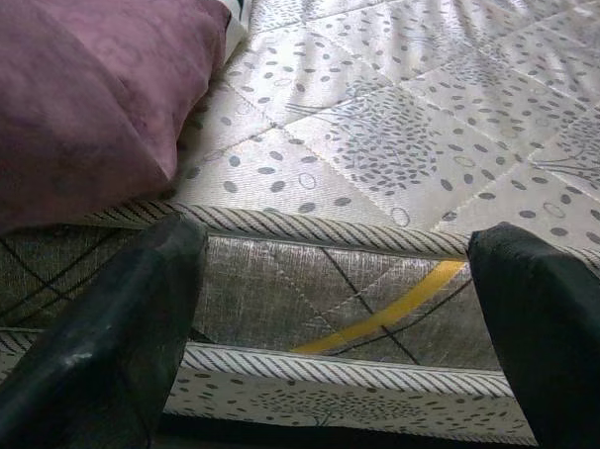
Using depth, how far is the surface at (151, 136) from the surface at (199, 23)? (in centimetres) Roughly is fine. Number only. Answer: 8
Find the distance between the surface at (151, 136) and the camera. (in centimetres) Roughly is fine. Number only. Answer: 15
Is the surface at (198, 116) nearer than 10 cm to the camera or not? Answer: No
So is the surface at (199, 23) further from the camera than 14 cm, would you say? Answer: Yes
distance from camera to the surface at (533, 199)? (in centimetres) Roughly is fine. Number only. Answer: 22
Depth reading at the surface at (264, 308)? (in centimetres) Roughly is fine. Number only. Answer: 19
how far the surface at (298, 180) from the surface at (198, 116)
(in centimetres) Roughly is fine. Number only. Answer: 7
